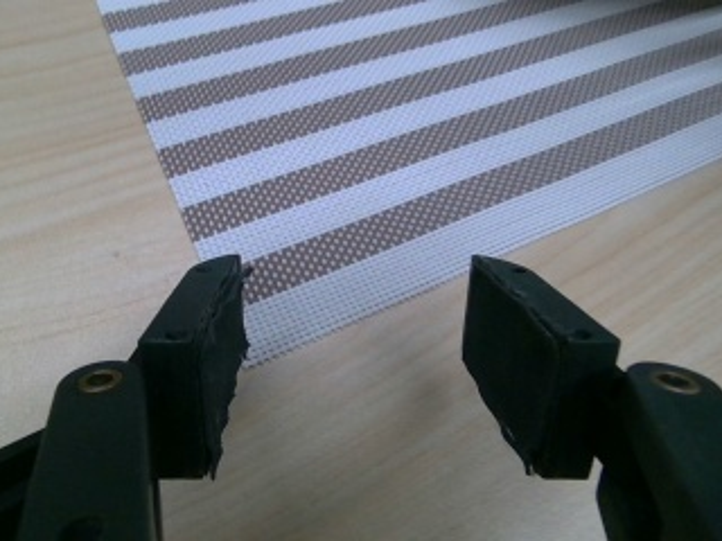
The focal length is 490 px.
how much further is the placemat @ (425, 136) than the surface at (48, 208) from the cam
3.0cm
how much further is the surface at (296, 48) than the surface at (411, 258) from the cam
3.4cm
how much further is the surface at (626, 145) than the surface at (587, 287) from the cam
2.8cm
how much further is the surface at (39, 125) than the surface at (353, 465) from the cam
3.1cm
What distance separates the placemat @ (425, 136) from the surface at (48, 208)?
11.1cm
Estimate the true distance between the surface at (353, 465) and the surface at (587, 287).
7.9cm
